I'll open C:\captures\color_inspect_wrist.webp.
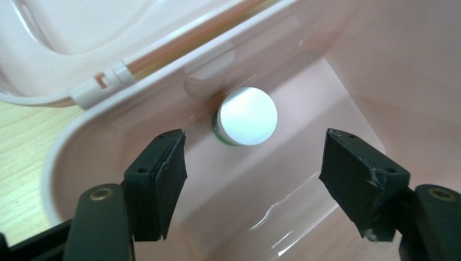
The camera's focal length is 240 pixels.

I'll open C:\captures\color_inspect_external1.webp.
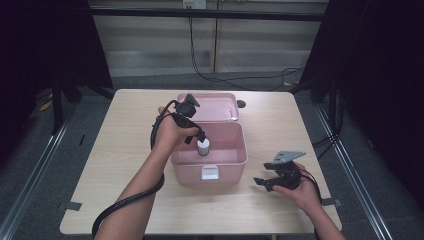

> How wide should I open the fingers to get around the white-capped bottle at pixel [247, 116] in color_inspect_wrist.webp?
About 4.2 cm, judging by the image.
